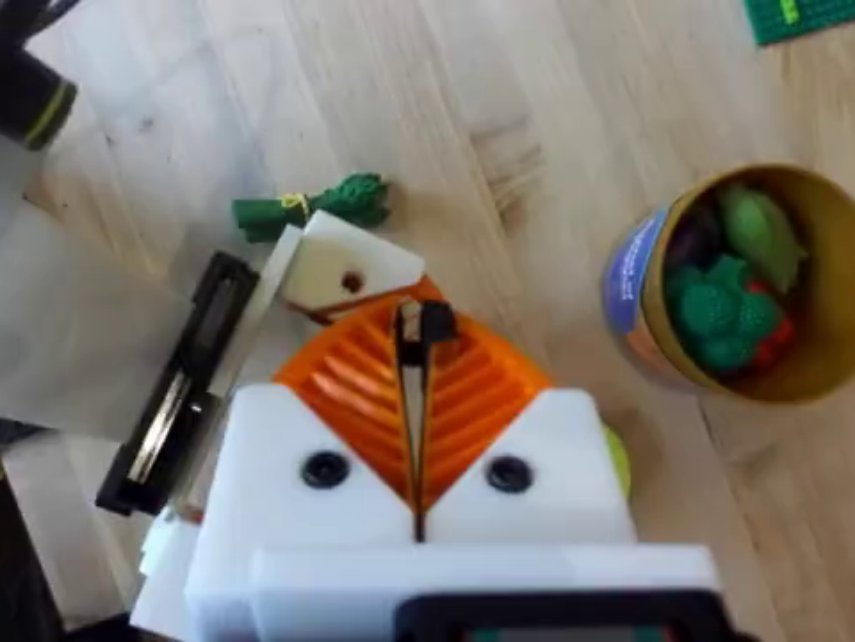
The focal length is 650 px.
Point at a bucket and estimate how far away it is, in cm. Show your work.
Location: (836, 296)
Edge pixels: (724, 393), (769, 164)
Size in the image = √((769 - 724)² + (393 - 164)²) = 233 px
True size ≈ 13.7 cm
Depth = focal length × true size / size in the image = 650 × 13.7 / 233 = 38.2 cm
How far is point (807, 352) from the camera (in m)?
0.40
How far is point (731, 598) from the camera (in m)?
0.46
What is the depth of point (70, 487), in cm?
42.1
